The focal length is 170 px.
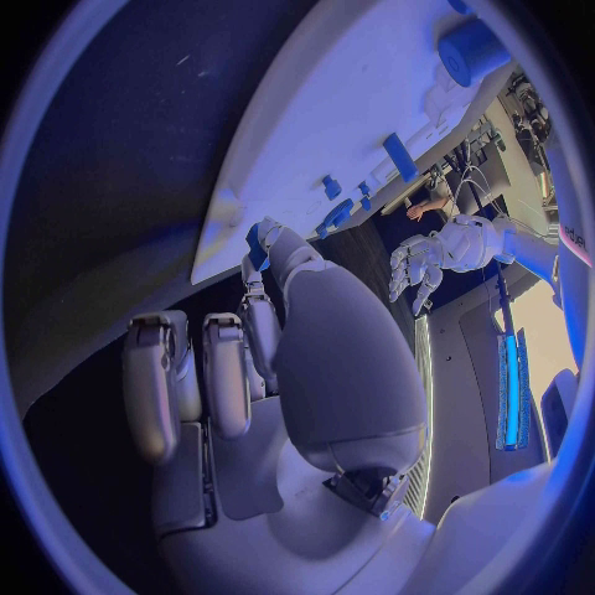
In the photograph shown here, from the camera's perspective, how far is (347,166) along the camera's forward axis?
13.0 centimetres

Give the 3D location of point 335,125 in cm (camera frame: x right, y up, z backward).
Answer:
(2.3, 7.5, -7.1)

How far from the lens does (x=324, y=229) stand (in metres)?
0.287

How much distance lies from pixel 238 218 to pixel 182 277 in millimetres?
75

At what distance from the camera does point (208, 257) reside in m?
0.142

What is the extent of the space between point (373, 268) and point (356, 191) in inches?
63.77

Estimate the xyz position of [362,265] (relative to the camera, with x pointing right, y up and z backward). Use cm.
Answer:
(63.3, 22.9, -142.6)

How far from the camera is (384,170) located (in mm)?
198

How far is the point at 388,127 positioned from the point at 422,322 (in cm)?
331.8

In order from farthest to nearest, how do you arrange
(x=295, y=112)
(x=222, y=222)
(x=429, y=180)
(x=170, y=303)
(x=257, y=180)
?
(x=429, y=180) → (x=170, y=303) → (x=222, y=222) → (x=257, y=180) → (x=295, y=112)

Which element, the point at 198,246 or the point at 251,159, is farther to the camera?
the point at 198,246

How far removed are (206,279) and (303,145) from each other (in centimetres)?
16.4

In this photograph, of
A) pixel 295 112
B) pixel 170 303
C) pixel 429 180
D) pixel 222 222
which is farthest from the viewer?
pixel 429 180

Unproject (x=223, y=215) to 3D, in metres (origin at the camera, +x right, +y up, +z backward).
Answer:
(-0.048, 0.047, -0.107)

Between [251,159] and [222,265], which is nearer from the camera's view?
[251,159]

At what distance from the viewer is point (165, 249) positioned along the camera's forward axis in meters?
0.096

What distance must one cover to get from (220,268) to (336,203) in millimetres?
188

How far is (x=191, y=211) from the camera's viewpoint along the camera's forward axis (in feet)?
0.289

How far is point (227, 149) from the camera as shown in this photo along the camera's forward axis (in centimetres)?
7.1

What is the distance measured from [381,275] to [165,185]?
6.825 ft

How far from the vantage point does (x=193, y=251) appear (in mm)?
124

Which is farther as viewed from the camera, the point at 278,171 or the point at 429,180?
the point at 429,180

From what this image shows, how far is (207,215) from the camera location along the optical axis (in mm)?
98
